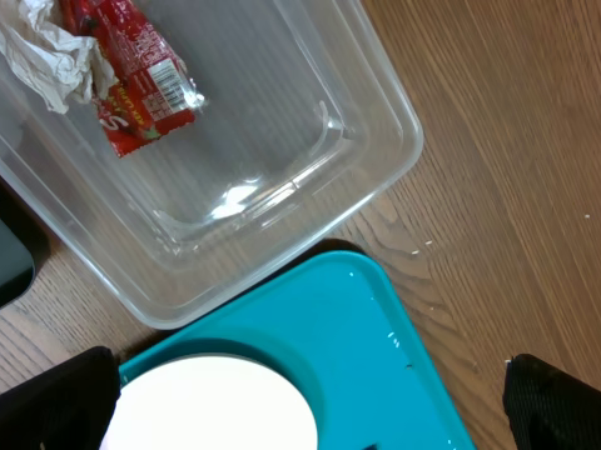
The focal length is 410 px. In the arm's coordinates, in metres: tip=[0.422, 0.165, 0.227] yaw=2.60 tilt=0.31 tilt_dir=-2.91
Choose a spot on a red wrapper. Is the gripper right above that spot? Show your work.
Red wrapper: at (152, 100)
Spot straight below the gripper: (246, 199)
Error right in the image ≈ -0.060 m
Error up in the image ≈ 0.071 m
Image right, in the arm's axes = (cos(yaw), sin(yaw)) = (cos(2.60), sin(2.60)) = (-0.857, 0.516)
Image up, in the arm's axes = (-sin(yaw), cos(yaw)) = (-0.516, -0.857)
Move = error right × image right + error up × image up = -0.060 × (-0.857, 0.516) + 0.071 × (-0.516, -0.857) = (0.015, -0.092) m
Goal = tip + move = (0.422, 0.165) + (0.015, -0.092) = (0.437, 0.073) m
Distance to move = √(0.015² + (-0.092)²) = 0.093 m
Lined up (within 0.02 m)? 0.093 ≥ 0.02, so no
